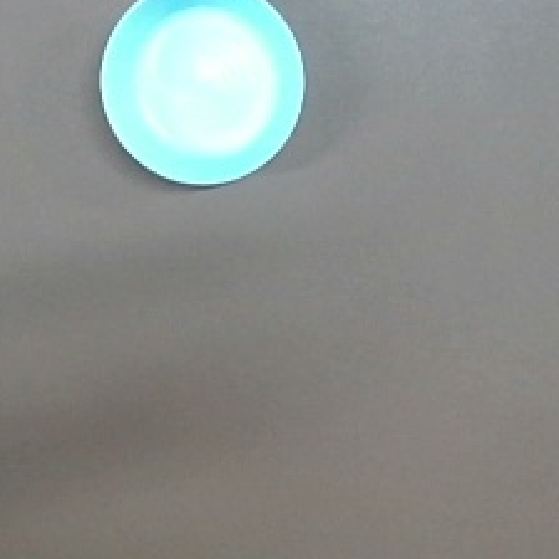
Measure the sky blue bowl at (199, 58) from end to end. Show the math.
Actual size ~ 12.3 cm
Opposite edges: (129, 9), (275, 155)
Size in the image = sqrt((275 - 129)**2 + (155 - 9)**2) = 206 px
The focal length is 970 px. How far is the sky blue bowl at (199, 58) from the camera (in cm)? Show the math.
Depth = focal length * actual size / size in the image = 970 * 12.3 / 206 = 57.9 cm
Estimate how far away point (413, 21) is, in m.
0.600
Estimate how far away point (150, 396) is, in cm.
64.9
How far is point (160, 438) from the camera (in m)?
0.655
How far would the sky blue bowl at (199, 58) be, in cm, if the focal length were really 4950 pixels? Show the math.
Depth = focal length * actual size / size in the image = 4950 * 12.3 / 206 = 295.6 cm
